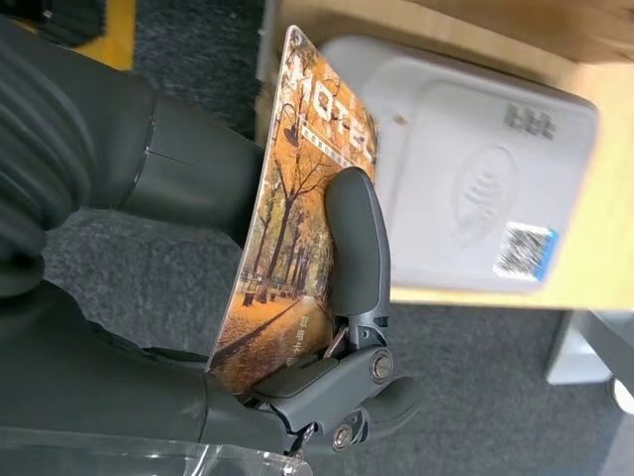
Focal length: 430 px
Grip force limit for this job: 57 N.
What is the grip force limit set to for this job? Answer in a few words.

57 N

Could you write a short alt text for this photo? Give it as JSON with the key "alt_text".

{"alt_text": "A dark robotic hand holds an orange notebook with an autumn tree scene beside a pale grey device on a wooden surface."}

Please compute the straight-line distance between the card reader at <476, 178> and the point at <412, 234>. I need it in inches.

1.3 inches

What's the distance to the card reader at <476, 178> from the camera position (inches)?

6.4 inches

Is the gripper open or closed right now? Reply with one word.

Closed

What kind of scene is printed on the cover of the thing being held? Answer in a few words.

Autumn trees along a path

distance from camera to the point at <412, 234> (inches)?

6.5 inches

